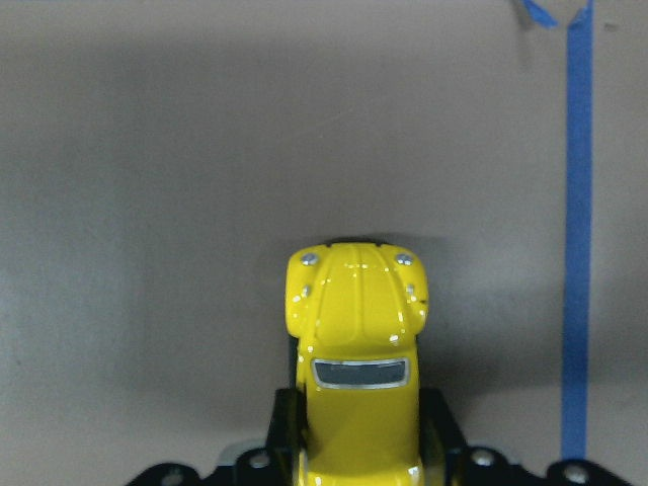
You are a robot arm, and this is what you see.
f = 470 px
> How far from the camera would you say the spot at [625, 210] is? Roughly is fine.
7 inches from the camera.
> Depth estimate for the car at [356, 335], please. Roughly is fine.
About 6 inches.
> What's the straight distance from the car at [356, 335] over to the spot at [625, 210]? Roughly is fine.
Somewhere around 5 inches.
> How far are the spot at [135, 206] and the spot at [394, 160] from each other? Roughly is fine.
About 4 inches apart.
